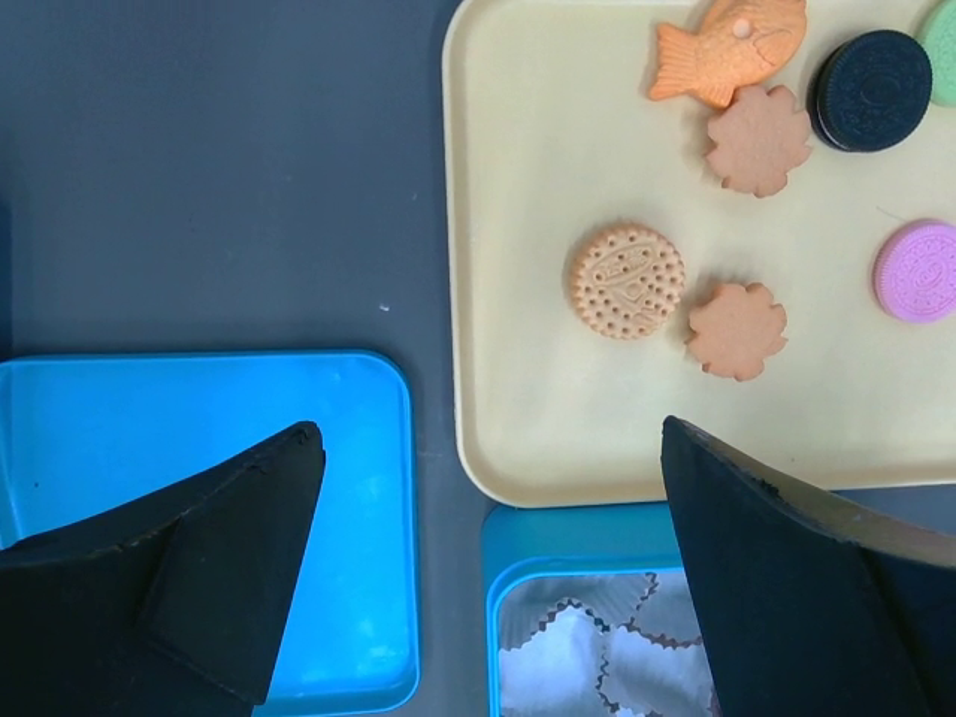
Cutting the photo along a vertical line between the fish-shaped orange cookie near (749,38) and the pink cookie near (914,272), which half, left or right, would the fish-shaped orange cookie near (749,38) end up in?
[A] left
[B] right
=> [A] left
Sweeping across the picture rightward, which of the fish-shaped orange cookie near (749,38) or the pink cookie near (914,272) gets touched last?
[A] the fish-shaped orange cookie
[B] the pink cookie
=> [B] the pink cookie
A horizontal scan of the image sees the round dotted orange cookie near (625,280) before the black sandwich cookie near (868,100). At which edge, right or left, does the scan finish?
[A] left
[B] right
=> [B] right
